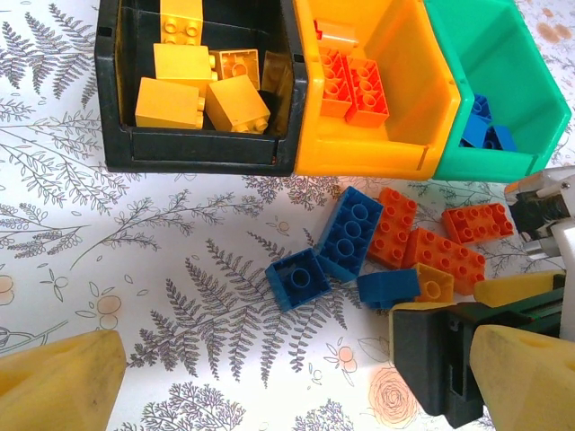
Width of the blue lego @ <296, 277> please.
I'd say 3.6 centimeters.
Find the real distance, not the image one, between the green container @ <494, 58> and the blue lego @ <296, 277>.
roughly 31.4 centimeters
The yellow-orange bin @ <393, 31> and the red-orange lego @ <388, 244>: distance?
I'd say 19.7 centimeters.
camera to the green container distance pls
Approximately 35.6 centimeters.
please estimate depth for the yellow-orange bin
Looks like 31.8 centimeters.
